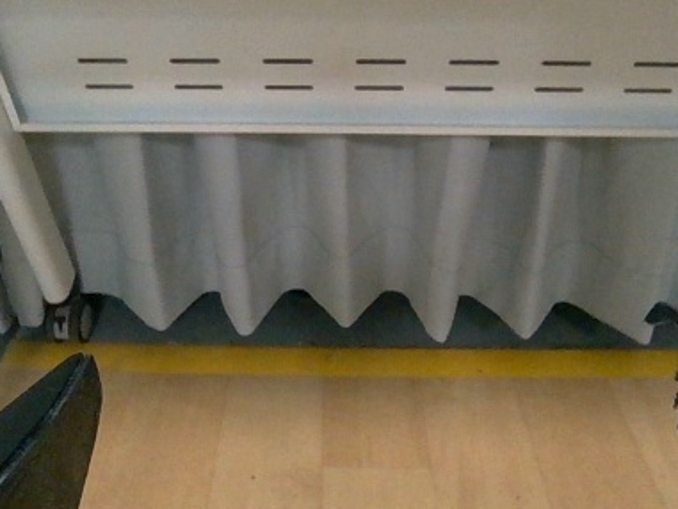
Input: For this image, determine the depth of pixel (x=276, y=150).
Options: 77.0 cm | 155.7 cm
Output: 77.0 cm
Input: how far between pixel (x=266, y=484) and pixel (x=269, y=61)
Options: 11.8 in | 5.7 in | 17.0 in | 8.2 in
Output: 17.0 in
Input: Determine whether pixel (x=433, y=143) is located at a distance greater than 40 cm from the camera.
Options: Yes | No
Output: Yes
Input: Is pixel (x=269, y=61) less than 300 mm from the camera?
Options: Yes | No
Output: No
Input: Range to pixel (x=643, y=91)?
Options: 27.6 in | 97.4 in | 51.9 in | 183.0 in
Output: 27.6 in
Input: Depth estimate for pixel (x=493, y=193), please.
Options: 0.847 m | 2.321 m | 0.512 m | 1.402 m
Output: 0.847 m
